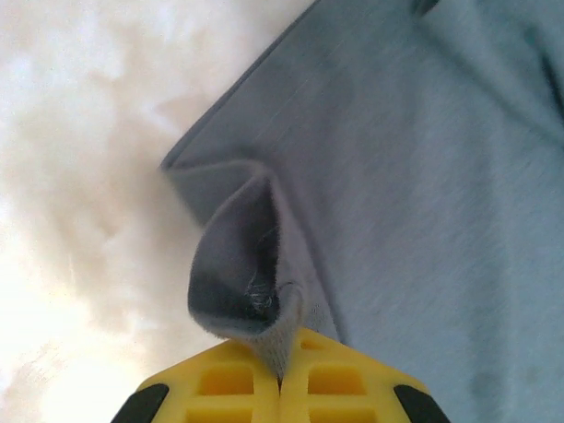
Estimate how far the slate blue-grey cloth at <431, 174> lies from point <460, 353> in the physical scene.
A string stretched from point <460, 353> to the slate blue-grey cloth at <431, 174> would measure 0.085 m.
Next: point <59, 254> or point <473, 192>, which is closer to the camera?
In the comparison between point <59, 254> and point <473, 192>, the closer to the camera is point <59, 254>.
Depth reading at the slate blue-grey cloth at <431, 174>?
In camera coordinates, the slate blue-grey cloth at <431, 174> has a depth of 0.151 m.
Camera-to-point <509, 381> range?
The camera depth at point <509, 381> is 0.177 m.
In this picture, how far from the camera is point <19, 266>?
Point <19, 266> sits 0.107 m from the camera.
